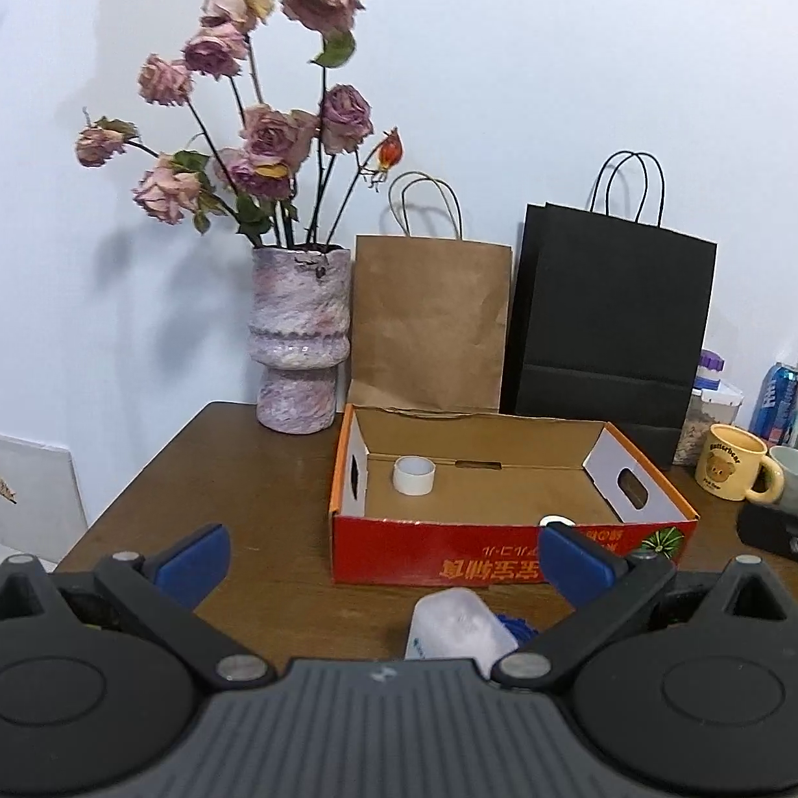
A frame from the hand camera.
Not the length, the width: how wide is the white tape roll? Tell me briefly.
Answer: I'd estimate 0.045 m.
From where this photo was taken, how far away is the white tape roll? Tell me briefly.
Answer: I'd estimate 0.506 m.
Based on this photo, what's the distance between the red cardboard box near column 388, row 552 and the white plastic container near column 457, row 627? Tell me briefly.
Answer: I'd say 0.125 m.
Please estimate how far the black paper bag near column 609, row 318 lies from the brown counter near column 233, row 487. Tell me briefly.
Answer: It comes to 0.486 m.
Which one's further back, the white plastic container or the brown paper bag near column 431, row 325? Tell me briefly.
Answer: The brown paper bag, it's more distant.
